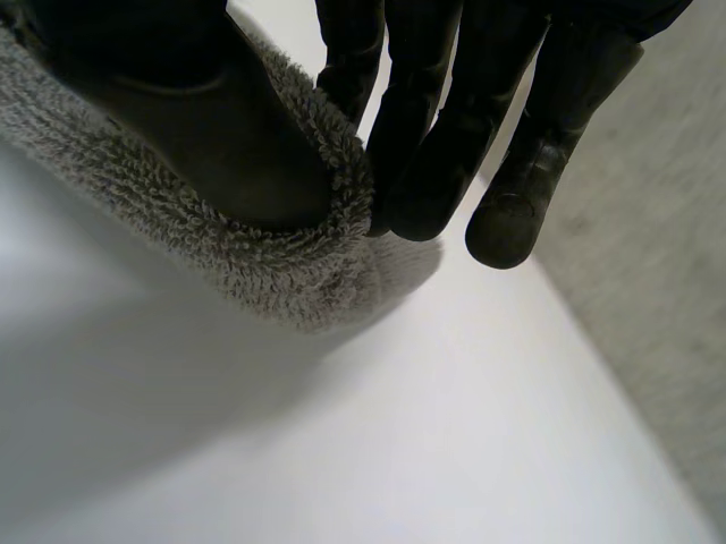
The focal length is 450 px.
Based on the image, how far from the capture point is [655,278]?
0.56 m

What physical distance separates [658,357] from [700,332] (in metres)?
0.06

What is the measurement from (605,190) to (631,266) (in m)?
0.10

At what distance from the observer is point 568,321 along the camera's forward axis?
59.3 centimetres

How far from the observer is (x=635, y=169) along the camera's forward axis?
21.84 inches

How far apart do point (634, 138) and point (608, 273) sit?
17.2 cm

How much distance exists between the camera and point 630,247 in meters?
0.57

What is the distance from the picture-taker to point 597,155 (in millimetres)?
578

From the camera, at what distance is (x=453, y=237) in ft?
1.63

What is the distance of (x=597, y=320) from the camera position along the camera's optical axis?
596 mm

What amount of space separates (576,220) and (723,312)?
19.5 cm

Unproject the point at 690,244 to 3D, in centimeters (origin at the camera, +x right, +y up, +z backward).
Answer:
(39.8, 2.9, -53.2)

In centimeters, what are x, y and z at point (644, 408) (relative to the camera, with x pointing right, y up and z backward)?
(37.0, -18.2, -57.4)

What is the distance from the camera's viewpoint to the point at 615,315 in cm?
58.4

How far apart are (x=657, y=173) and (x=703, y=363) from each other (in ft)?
0.78

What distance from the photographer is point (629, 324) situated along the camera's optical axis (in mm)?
576

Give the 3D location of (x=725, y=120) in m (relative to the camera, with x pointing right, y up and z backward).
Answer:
(0.414, 0.167, -0.500)

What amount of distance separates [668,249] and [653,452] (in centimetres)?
25.2
